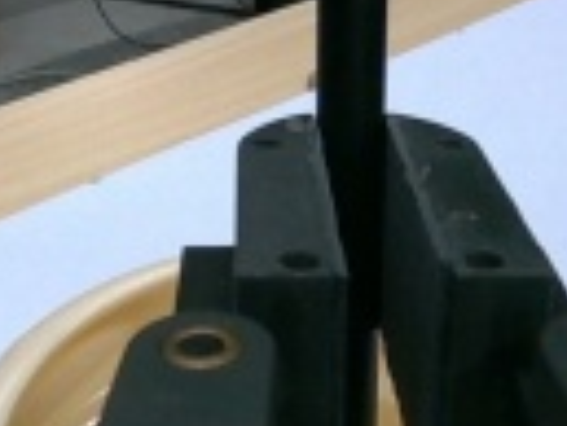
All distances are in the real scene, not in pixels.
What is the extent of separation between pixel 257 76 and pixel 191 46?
1.77 inches

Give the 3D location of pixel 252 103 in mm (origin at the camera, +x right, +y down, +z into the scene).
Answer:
(-14, -50, 428)

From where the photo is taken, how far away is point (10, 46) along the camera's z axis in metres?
1.768

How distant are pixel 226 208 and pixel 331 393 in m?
0.253

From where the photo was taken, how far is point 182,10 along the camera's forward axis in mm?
1872

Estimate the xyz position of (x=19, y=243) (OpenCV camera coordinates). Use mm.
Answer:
(-85, 10, 310)

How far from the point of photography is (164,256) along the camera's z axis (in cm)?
30.9

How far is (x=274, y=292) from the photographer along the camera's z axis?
7.6cm

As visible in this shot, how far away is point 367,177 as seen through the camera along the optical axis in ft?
0.328

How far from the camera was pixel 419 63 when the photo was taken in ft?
1.387

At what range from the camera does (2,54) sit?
1.741 meters

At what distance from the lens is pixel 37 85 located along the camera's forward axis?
1669mm

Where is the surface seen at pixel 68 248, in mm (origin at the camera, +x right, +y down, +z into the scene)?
(-69, 11, 309)

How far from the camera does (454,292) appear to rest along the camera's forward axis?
75 mm

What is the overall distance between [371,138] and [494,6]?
43.6 centimetres
